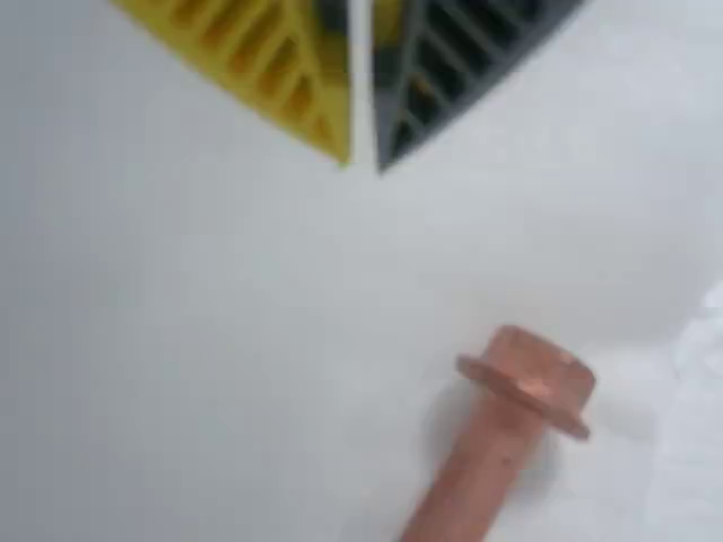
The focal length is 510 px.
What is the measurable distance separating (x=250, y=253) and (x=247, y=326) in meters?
0.03

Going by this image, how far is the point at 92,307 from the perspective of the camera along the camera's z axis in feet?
0.62

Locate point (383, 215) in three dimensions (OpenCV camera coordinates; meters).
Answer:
(0.008, -0.021, 0.182)

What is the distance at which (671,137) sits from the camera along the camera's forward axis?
0.576 feet

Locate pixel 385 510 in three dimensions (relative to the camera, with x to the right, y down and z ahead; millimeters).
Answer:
(9, 88, 190)

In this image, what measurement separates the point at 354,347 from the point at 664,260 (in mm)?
113

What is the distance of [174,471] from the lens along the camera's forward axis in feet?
0.63

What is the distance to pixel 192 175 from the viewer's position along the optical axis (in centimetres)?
18.3

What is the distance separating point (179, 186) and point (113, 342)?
6.2 centimetres

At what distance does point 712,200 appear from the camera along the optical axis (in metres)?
0.18

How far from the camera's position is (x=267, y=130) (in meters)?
0.18

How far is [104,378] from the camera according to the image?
19.0cm

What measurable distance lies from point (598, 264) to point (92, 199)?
18.2cm

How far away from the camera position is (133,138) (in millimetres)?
183

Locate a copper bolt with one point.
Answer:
[514,419]
